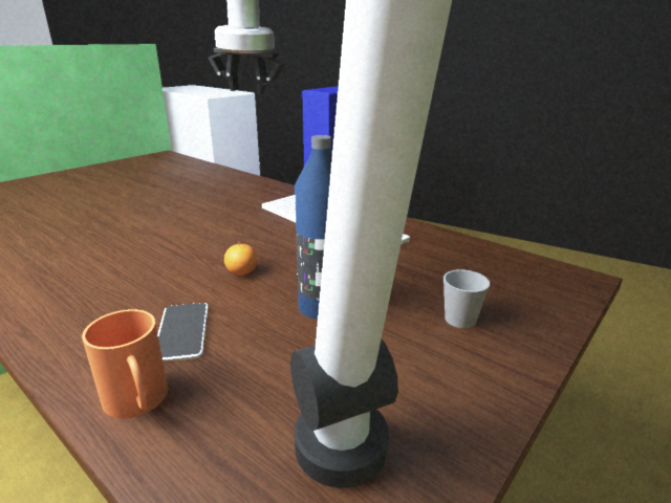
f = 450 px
the phone located at (182, 331) distance from viewpoint	75.0 centimetres
larger camera distance the mug located at (125, 361) or the cup located at (463, 301)	the cup
straight-line distance the cup located at (463, 301) to the phone located at (182, 331)	46.9 centimetres
pixel (221, 290) depth	88.6 centimetres
